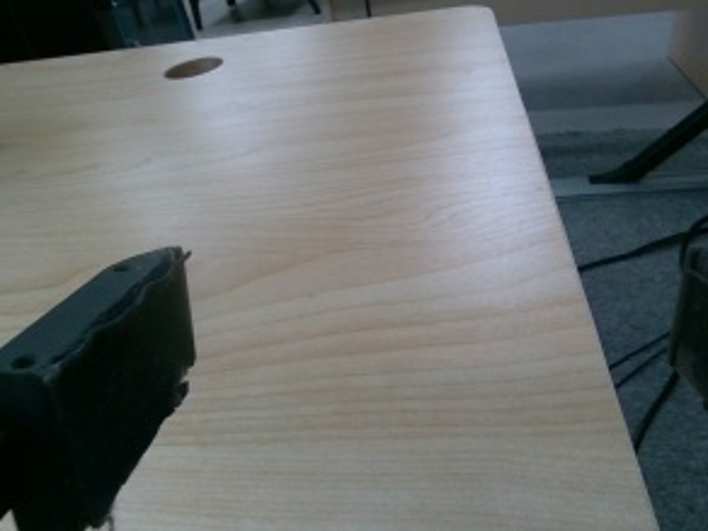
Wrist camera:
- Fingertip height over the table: 55 mm
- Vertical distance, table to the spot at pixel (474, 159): 0 mm
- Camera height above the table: 129 mm
